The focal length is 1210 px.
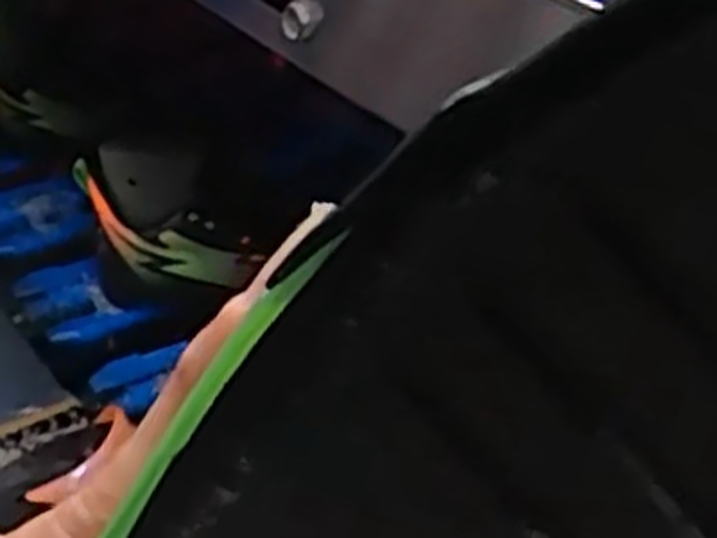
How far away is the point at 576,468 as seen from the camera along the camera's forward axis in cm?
15.6

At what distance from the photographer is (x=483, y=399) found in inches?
6.44

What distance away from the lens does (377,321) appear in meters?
0.170

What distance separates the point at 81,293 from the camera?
0.915m

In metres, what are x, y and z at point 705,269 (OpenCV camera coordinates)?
(0.040, 0.000, 0.147)

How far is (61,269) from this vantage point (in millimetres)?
940

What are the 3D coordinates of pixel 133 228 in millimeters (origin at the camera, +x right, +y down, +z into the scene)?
(-163, -29, 863)

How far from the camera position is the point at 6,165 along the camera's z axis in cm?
107.3

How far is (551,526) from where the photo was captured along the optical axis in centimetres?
15.7

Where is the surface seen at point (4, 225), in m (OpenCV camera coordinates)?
(-0.301, -0.038, 1.000)

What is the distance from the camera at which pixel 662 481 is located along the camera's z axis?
15.0 centimetres

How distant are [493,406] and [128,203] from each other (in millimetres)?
728

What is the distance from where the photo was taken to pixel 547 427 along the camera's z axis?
0.158 meters
